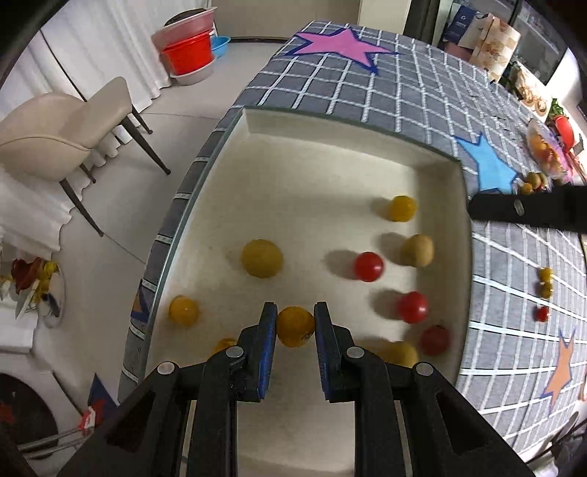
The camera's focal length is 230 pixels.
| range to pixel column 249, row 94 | 225 mm |
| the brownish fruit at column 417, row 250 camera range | 143 mm |
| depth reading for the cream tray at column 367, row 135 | 174 mm |
